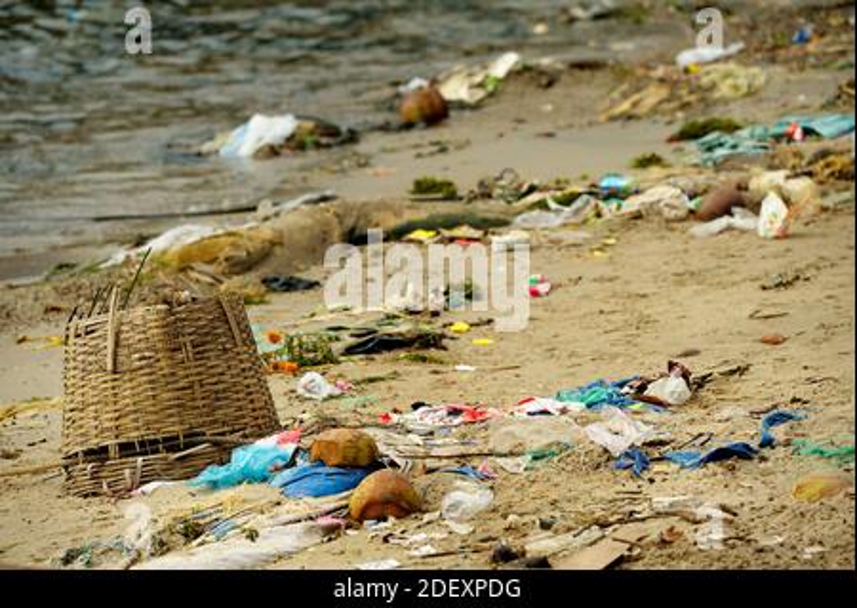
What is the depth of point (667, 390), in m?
12.141
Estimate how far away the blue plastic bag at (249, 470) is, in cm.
1110.9
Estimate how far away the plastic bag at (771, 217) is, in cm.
1829.7
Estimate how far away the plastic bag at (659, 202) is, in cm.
1992.2
